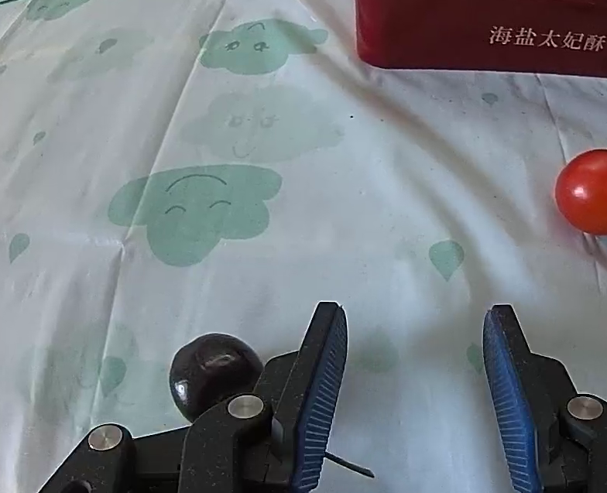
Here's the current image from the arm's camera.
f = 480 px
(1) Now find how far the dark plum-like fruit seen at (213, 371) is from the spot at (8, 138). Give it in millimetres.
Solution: 187 mm.
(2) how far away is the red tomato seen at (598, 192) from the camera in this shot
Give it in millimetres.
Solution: 132 mm.
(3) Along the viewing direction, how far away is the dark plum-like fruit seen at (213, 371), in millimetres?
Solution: 125 mm.
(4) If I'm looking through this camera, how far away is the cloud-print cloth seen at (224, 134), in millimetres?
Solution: 195 mm.
